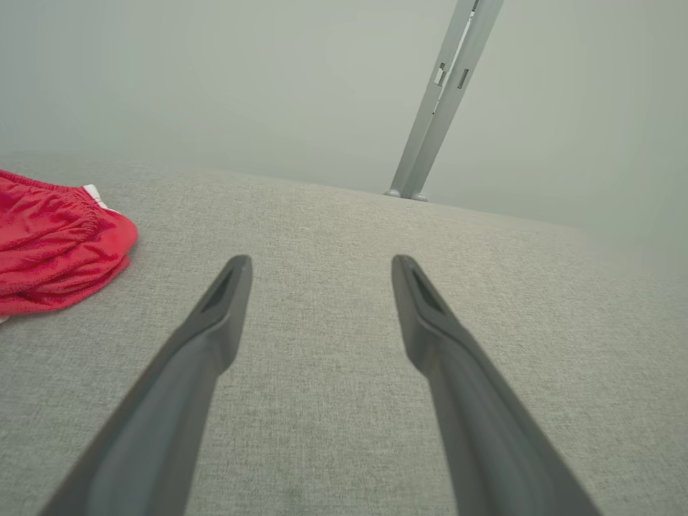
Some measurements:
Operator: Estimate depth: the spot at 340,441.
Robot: Around 19.3 cm.
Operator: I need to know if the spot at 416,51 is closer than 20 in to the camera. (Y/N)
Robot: N
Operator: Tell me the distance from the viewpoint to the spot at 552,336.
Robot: Somewhere near 30.4 cm.
